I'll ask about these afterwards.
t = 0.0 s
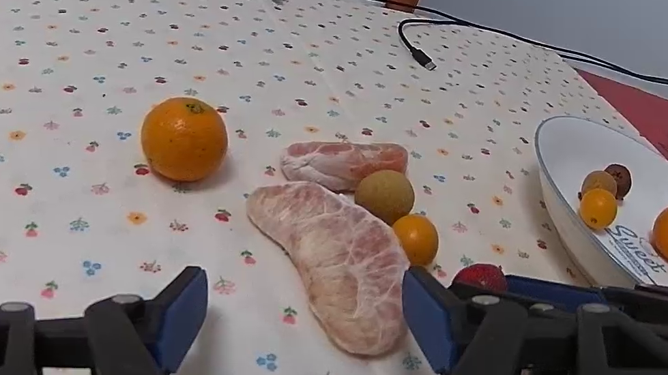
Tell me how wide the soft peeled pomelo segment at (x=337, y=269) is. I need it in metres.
Roughly 0.042 meters.
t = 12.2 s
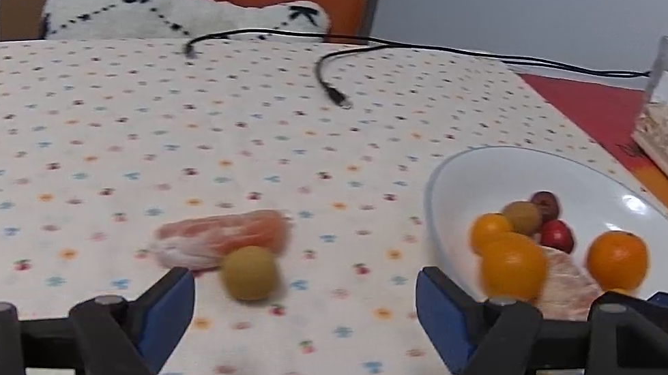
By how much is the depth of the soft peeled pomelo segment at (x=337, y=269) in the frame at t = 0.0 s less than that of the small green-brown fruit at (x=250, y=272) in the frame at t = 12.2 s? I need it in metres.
0.035 meters.
